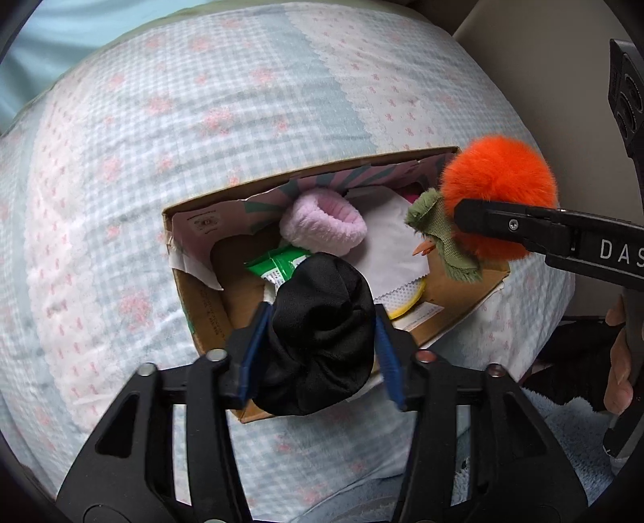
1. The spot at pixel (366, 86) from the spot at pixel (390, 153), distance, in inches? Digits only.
8.8
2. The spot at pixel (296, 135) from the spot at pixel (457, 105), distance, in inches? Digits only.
14.0
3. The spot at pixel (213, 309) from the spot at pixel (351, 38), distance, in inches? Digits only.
20.6
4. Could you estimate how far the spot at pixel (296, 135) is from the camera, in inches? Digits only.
11.9
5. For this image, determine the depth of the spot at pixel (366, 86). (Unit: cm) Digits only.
34.8
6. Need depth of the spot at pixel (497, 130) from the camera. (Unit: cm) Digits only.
41.6
